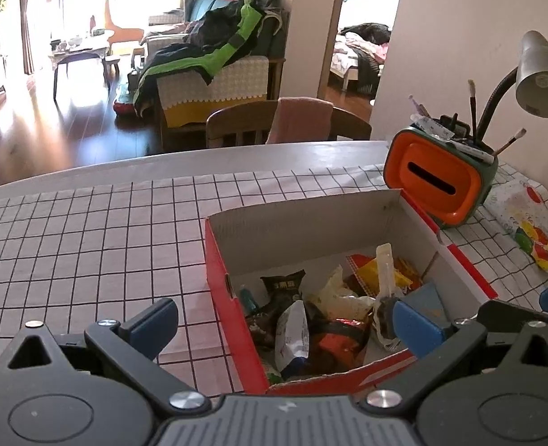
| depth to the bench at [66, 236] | 467 mm |
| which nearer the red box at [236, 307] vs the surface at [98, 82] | The red box at [236, 307] |
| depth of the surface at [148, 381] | 65 mm |
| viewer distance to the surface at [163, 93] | 1827 mm |
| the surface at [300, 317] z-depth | 329 mm |
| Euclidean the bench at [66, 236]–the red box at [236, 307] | 354 mm |
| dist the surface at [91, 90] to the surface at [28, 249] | 3369 mm |
